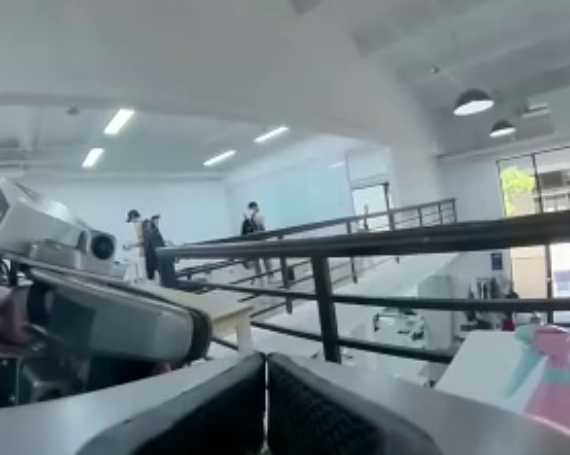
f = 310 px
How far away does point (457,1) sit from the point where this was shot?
About 3.59 m.

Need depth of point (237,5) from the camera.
It's roughly 3.29 m from the lens.

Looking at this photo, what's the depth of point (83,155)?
6.45 m or so.

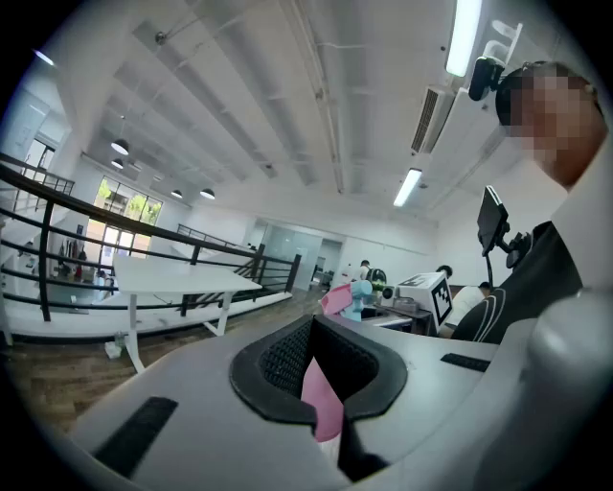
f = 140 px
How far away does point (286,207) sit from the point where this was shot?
About 5.23 m.

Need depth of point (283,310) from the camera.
It's roughly 3.24 m from the lens.

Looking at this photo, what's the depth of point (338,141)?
2.53 m or so.

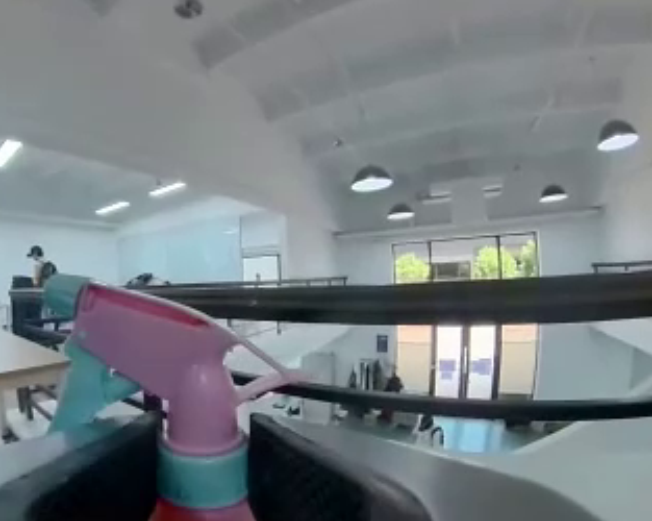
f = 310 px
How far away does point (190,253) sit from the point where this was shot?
About 6.28 m.

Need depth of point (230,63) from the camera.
It's roughly 3.80 m from the lens.

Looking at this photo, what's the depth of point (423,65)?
4.27 m or so.

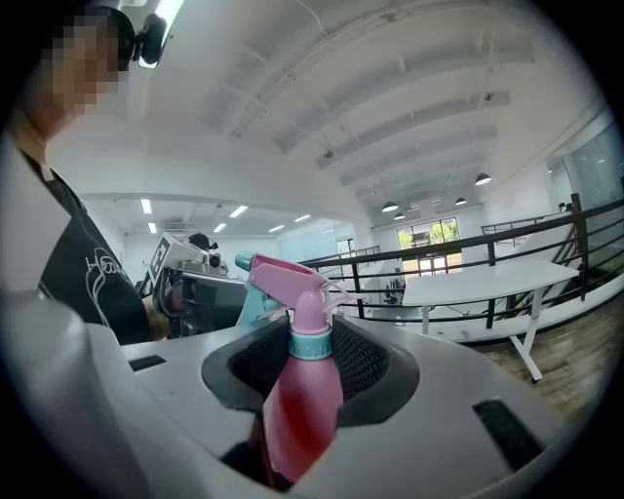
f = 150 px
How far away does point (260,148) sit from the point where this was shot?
About 3.02 m.

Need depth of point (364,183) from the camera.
It's roughly 5.98 m from the lens.

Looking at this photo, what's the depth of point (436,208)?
6.14 m or so.

